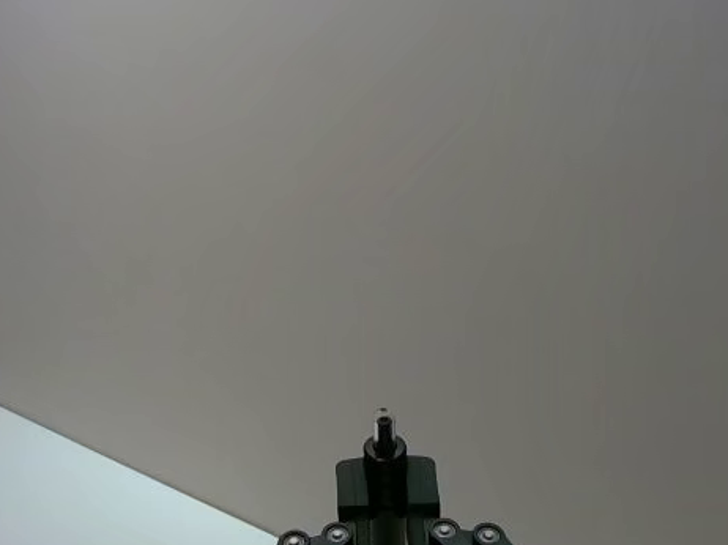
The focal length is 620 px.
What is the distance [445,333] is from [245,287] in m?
0.183

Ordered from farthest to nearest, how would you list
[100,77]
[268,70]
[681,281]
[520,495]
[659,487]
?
1. [100,77]
2. [268,70]
3. [520,495]
4. [659,487]
5. [681,281]

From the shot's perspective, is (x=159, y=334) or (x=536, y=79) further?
(x=159, y=334)

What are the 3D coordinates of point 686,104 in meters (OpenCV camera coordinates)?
(0.167, -0.087, 0.321)

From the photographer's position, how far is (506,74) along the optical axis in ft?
1.205

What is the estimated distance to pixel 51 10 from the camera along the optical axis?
56.3 centimetres

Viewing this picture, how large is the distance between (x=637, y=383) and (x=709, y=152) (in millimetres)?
137

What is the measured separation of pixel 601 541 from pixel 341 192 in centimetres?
29.4

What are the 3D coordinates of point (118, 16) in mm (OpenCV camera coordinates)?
(-204, -213, 521)

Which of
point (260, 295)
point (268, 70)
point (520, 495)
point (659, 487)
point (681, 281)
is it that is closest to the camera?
point (681, 281)

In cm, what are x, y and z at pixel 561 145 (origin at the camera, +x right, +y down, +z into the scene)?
(11.4, -7.3, 35.9)

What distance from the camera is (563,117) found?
35.5cm

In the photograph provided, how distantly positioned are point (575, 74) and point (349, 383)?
0.895ft

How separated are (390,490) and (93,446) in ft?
2.106

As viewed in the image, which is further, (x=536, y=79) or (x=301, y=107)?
(x=301, y=107)

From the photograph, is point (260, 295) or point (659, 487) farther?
point (260, 295)

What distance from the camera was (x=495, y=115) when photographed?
0.376 meters

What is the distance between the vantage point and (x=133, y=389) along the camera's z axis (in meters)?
0.631

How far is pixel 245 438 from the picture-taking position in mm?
561

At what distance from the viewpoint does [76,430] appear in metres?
0.703

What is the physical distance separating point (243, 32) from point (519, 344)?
0.299 metres

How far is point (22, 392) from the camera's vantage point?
0.751 metres

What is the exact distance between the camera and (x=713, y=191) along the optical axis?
0.322m
